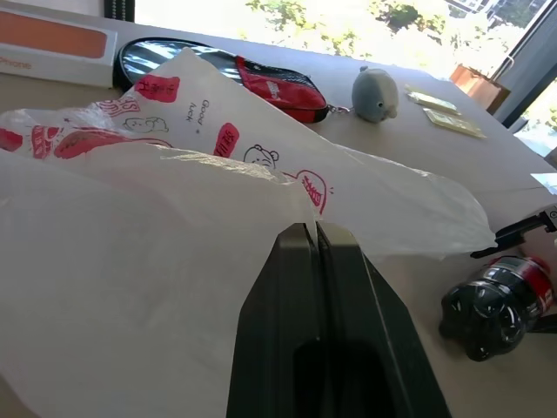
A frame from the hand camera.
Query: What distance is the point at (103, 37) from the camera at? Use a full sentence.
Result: Measured from the camera, the point at (103, 37) is 414 millimetres away.
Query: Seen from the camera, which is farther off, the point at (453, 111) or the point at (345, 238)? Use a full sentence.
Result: Measured from the camera, the farther of the point at (453, 111) and the point at (345, 238) is the point at (453, 111).
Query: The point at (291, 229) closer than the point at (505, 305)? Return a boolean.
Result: True
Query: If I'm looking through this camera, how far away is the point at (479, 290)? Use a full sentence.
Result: The estimated depth of the point at (479, 290) from the camera is 281 millimetres.
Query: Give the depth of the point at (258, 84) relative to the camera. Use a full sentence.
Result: From the lens, the point at (258, 84) is about 478 millimetres away.
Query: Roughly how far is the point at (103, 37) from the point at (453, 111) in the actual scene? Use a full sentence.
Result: Taking depth into account, the point at (103, 37) and the point at (453, 111) are 648 millimetres apart.
